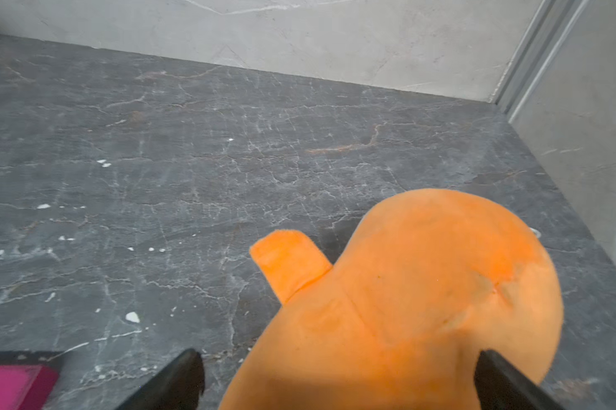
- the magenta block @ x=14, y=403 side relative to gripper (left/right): Left
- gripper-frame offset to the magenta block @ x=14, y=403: 15.6 cm to the left, then 5.0 cm down, then 1.4 cm forward
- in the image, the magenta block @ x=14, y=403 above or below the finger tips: Below
